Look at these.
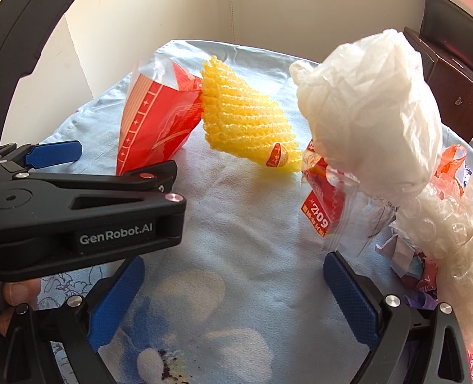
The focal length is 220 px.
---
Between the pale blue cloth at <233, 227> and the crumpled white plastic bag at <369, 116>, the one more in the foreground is the crumpled white plastic bag.
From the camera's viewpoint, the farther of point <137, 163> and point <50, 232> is point <137, 163>.
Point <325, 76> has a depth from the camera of 68 millimeters.
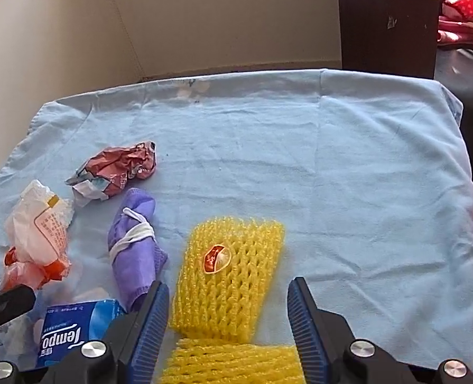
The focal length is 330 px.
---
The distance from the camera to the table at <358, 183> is 229 millimeters.
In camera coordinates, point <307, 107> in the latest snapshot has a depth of 307 millimeters.
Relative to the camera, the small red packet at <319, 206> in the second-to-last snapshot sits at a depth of 111 millimeters.
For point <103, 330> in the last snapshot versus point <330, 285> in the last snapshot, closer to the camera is point <103, 330> in the last snapshot.
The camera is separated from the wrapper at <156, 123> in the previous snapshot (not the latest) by 97 millimeters.
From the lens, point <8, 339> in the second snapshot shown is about 180 millimeters away.
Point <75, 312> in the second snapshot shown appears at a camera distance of 162 millimeters.
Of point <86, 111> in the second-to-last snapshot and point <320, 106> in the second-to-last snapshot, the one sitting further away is point <86, 111> in the second-to-last snapshot.
